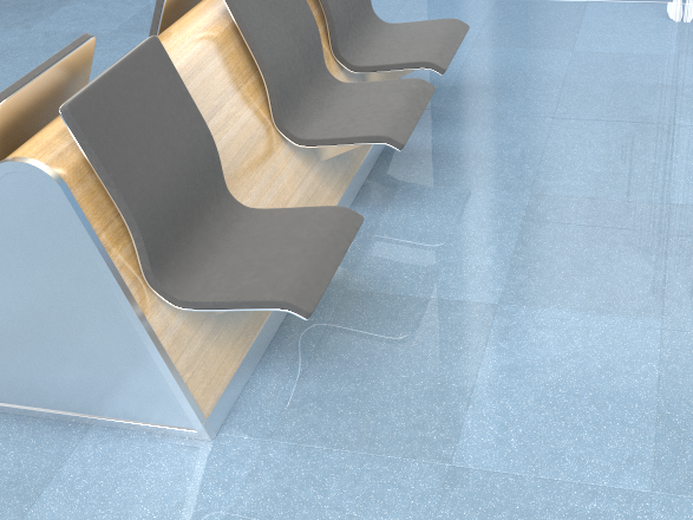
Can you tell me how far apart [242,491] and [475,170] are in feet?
6.02

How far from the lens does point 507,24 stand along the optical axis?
5.39 m

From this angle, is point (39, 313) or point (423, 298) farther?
point (423, 298)

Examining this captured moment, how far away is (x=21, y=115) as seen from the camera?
2.65m

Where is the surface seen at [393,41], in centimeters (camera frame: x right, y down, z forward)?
(19, -86, 415)

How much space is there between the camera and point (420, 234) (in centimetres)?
361

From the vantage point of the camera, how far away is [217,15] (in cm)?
333

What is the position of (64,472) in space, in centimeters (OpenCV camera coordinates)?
(-72, 54, 271)

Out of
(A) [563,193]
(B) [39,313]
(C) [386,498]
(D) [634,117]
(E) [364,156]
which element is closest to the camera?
(C) [386,498]

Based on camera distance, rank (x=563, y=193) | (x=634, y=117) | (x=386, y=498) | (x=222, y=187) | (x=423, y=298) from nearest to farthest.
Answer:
1. (x=386, y=498)
2. (x=222, y=187)
3. (x=423, y=298)
4. (x=563, y=193)
5. (x=634, y=117)

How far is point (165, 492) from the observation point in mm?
2615

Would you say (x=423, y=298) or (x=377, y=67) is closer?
(x=423, y=298)

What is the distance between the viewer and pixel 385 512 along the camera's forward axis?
2492 millimetres

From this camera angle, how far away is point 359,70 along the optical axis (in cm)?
397

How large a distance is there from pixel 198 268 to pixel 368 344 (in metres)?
0.60

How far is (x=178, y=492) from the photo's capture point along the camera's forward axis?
2.61m

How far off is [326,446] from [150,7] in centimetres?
397

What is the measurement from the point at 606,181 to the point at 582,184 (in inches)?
3.6

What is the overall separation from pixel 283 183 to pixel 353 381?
2.60 feet

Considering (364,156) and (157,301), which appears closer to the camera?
(157,301)

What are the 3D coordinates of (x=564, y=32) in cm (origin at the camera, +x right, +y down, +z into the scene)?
(110, -114, 523)

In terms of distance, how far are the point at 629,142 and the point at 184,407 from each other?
224 cm

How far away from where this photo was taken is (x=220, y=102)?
318cm
